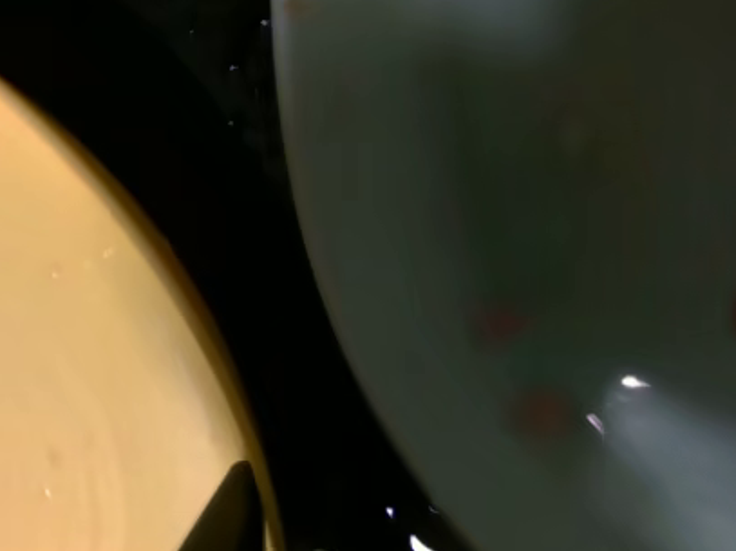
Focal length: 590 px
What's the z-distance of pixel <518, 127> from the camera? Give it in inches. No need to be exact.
It's 3 inches away.
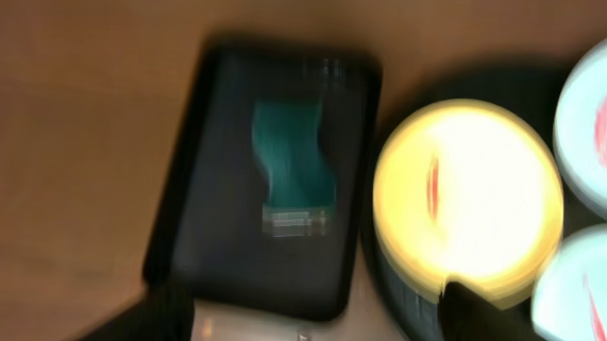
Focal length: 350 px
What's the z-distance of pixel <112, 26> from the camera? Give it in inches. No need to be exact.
It's 16 inches away.
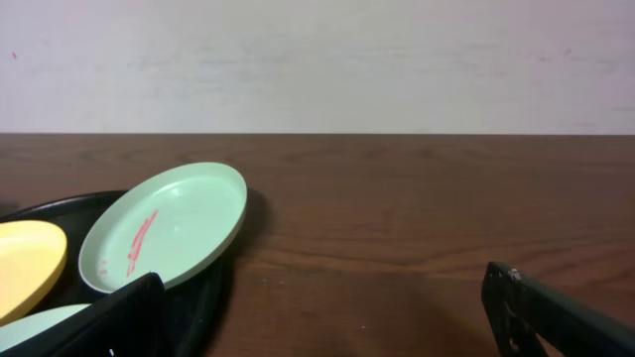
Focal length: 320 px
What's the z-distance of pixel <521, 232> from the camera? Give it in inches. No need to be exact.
It's 14 inches away.
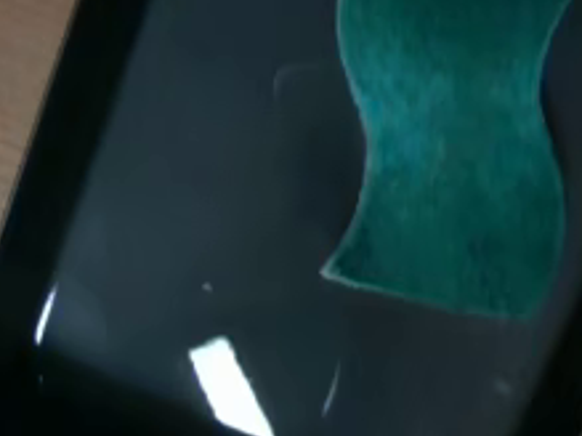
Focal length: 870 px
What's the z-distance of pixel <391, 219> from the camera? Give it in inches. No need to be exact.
It's 10 inches away.
